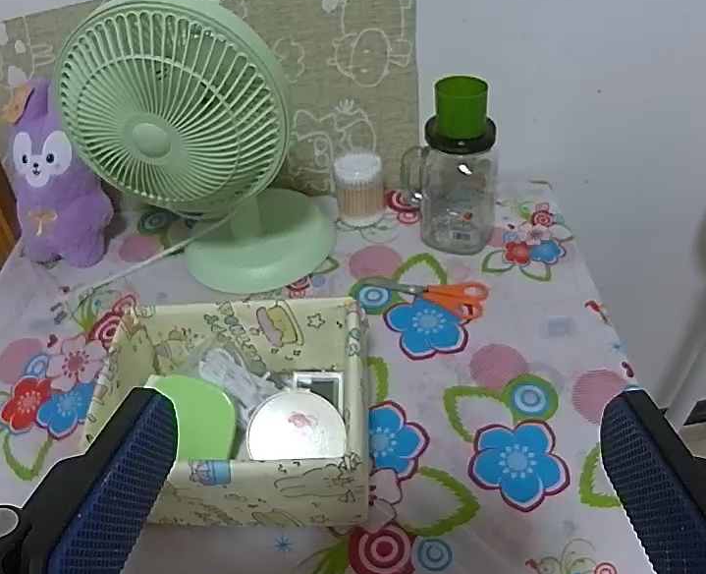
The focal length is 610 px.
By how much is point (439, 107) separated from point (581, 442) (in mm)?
338

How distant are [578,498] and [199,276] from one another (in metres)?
0.451

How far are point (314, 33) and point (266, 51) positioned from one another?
214 millimetres

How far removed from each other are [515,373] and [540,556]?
0.178 m

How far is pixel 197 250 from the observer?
67.8cm

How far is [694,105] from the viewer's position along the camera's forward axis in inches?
27.35

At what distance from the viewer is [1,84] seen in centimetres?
64.5

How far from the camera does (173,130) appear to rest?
1.509ft

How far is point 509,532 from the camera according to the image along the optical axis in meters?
0.418

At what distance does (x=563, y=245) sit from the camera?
65.4 cm

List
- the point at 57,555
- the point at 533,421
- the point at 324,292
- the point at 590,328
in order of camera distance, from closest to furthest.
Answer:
the point at 57,555
the point at 533,421
the point at 590,328
the point at 324,292

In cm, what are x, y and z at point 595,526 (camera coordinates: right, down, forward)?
(18.1, 18.6, 41.0)

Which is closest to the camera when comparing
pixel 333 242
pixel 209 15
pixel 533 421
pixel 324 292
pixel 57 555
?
pixel 57 555

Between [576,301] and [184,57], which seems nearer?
[184,57]

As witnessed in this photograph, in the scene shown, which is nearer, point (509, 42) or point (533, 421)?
point (533, 421)

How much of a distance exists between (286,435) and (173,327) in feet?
0.460

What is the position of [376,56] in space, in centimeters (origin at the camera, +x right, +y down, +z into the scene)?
(2.5, -26.1, 65.4)

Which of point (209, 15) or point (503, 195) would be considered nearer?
point (209, 15)

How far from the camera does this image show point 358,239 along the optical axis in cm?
69.0

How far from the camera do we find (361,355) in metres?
0.444

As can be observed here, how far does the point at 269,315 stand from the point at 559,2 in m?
0.475

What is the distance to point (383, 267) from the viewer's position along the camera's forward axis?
2.136ft

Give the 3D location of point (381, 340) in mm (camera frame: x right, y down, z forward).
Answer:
(27, 51, 573)
